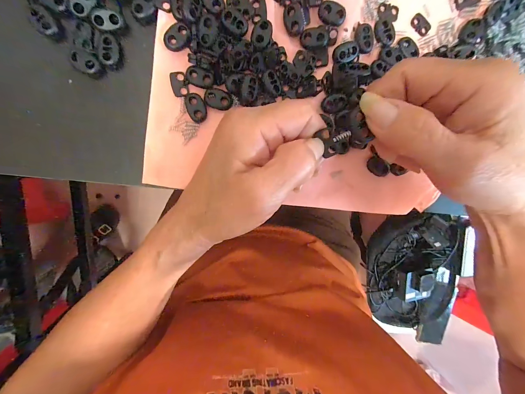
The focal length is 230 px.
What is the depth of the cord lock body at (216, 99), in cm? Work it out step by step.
Endpoints: (203, 99), (232, 99)
Physical size ≈ 2.3 cm
Apparent size = 232 - 203 = 29 px
Distance = focal length × physical size / apparent size = 230 × 2.3 / 29 = 18.2 cm
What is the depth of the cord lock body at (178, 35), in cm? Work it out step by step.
Endpoints: (177, 22), (177, 52)
Physical size ≈ 2.1 cm
Apparent size = 52 - 22 = 30 px
Distance = focal length × physical size / apparent size = 230 × 2.1 / 30 = 16.1 cm
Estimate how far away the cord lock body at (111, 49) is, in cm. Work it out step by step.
Endpoints: (110, 33), (110, 70)
Physical size ≈ 2.6 cm
Apparent size = 70 - 33 = 37 px
Distance = focal length × physical size / apparent size = 230 × 2.6 / 37 = 16.2 cm
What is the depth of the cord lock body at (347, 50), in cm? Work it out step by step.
Endpoints: (332, 53), (359, 53)
Physical size ≈ 2.2 cm
Apparent size = 359 - 332 = 27 px
Distance = focal length × physical size / apparent size = 230 × 2.2 / 27 = 18.7 cm
